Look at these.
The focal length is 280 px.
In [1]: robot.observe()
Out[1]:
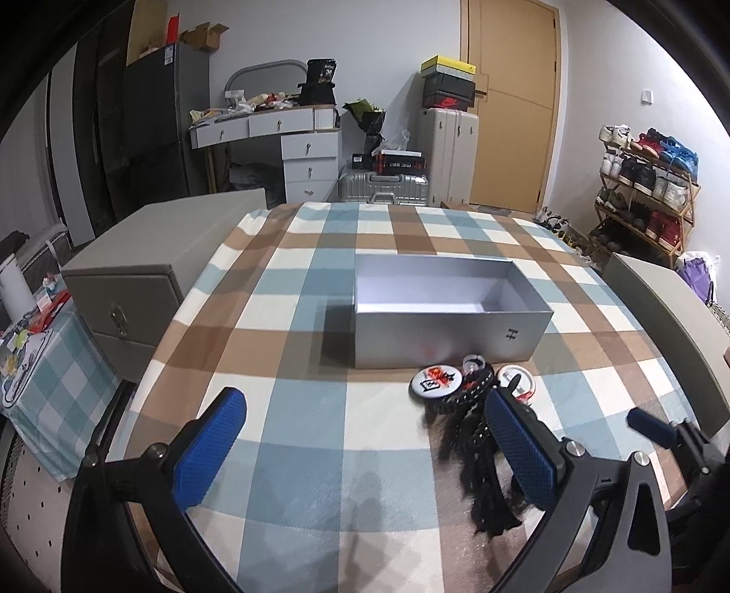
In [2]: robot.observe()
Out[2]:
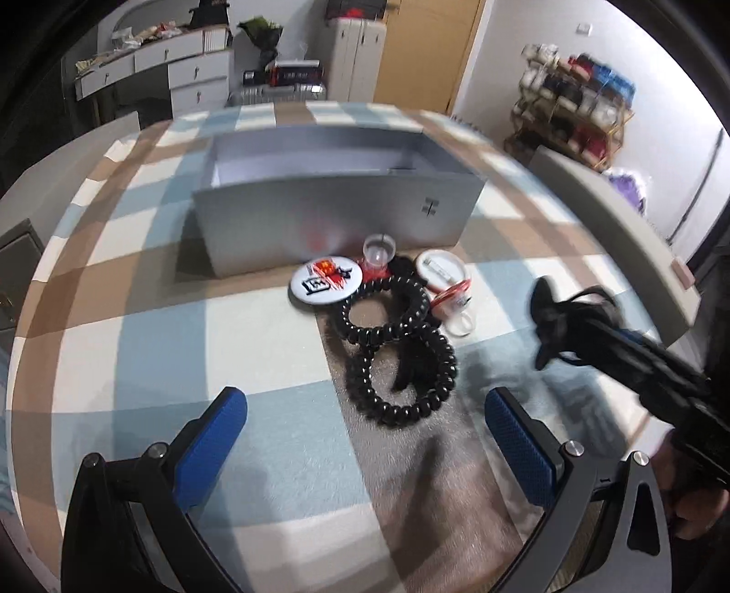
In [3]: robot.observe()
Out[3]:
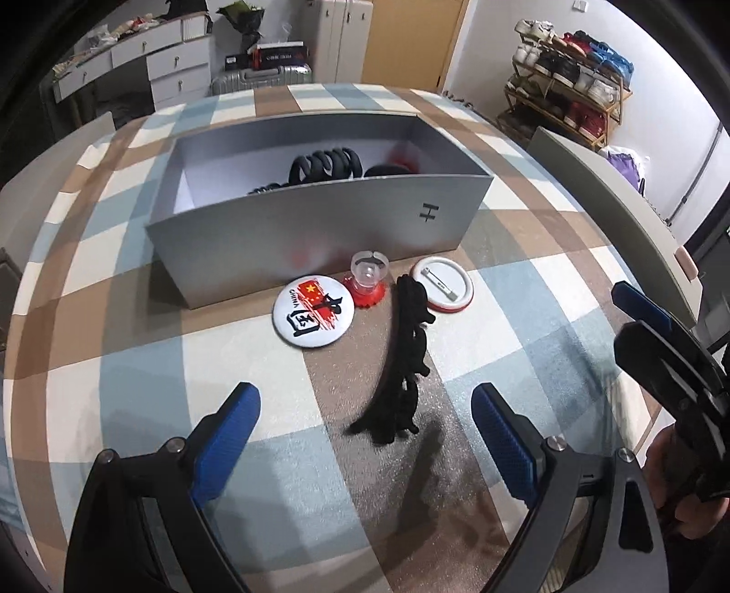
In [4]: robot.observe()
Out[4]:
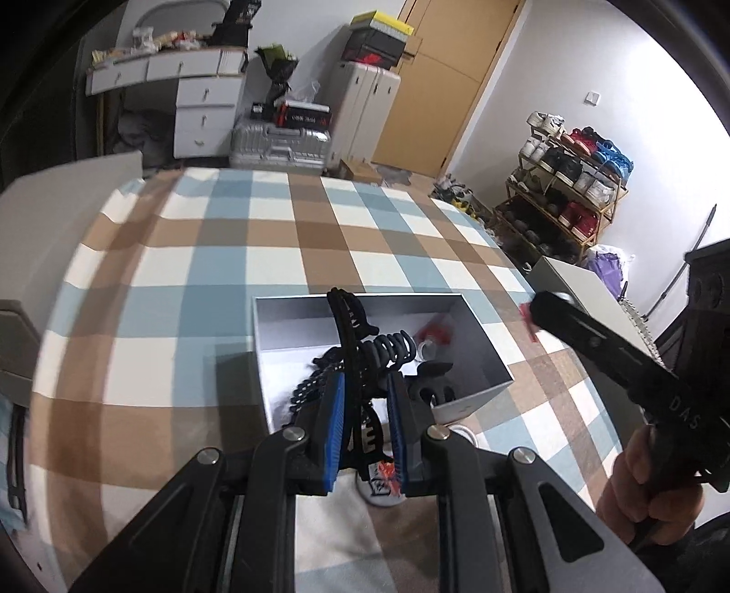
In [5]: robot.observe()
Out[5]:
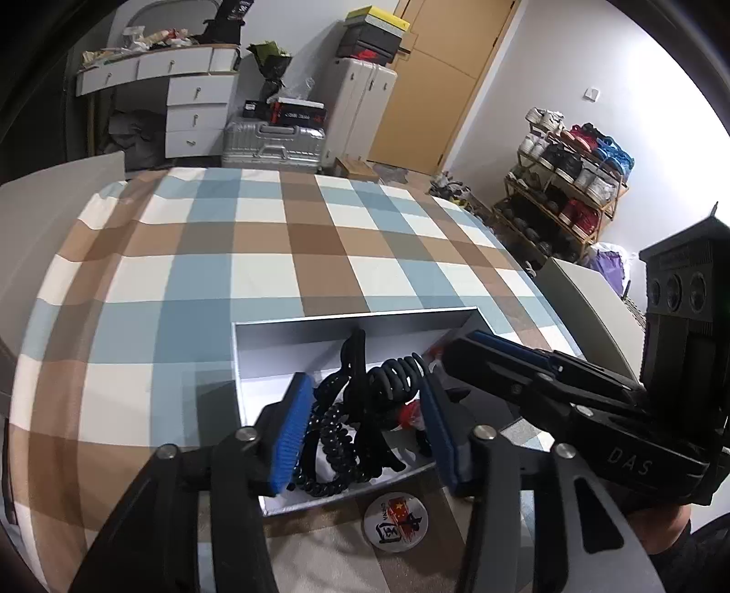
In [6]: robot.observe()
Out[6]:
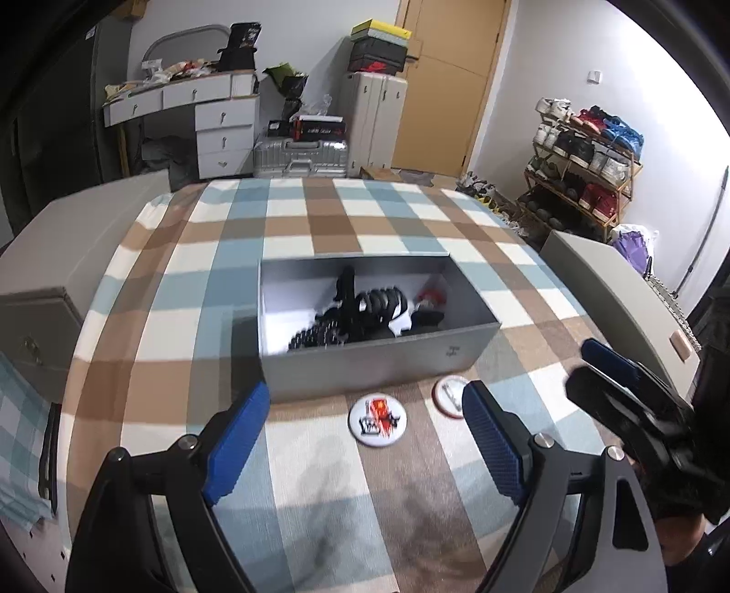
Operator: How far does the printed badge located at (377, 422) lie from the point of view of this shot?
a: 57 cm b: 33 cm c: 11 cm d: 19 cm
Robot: d
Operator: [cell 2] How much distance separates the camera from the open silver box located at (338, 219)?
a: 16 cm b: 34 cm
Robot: a
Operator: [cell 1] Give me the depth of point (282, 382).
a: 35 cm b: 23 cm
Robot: b
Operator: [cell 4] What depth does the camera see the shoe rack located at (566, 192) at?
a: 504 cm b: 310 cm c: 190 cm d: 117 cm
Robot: d
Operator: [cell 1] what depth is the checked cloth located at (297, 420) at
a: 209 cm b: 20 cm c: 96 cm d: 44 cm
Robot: b
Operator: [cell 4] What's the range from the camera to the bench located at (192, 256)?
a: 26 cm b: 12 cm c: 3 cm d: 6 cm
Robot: a
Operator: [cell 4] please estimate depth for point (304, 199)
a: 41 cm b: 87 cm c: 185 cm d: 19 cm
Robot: a
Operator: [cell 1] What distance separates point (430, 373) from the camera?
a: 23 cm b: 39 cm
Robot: a
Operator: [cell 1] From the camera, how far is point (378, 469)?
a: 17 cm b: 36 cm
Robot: a
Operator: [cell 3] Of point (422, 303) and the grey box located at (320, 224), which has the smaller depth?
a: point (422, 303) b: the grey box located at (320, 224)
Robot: b
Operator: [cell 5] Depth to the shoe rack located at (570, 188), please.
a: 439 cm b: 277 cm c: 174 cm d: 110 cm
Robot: d
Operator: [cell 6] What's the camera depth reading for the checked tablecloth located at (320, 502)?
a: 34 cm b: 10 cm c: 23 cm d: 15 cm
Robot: d
